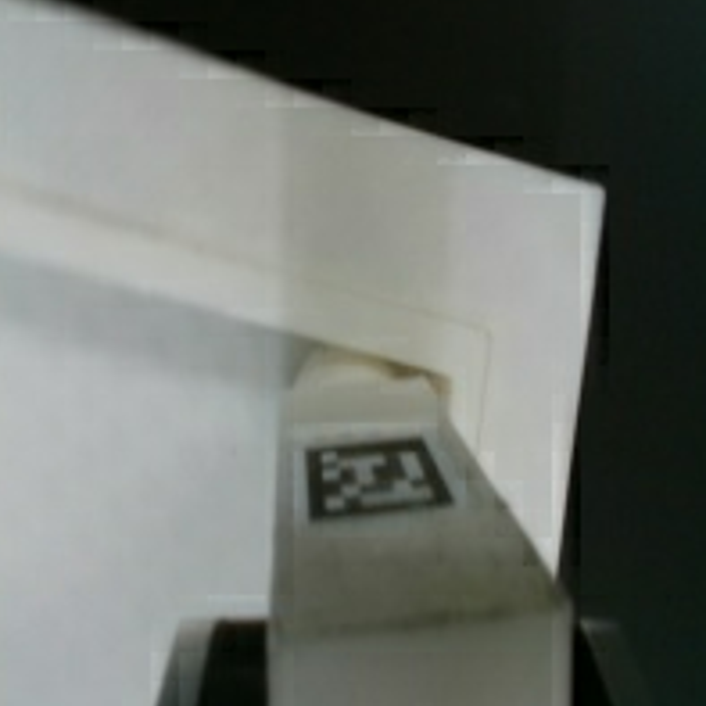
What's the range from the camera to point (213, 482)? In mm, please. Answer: 145 millimetres
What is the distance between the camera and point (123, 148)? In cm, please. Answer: 11 centimetres
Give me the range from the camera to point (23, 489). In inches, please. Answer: 6 inches
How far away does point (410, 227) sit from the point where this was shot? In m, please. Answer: 0.11 metres
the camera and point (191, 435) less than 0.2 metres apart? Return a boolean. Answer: true
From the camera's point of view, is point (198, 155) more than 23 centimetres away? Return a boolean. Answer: false
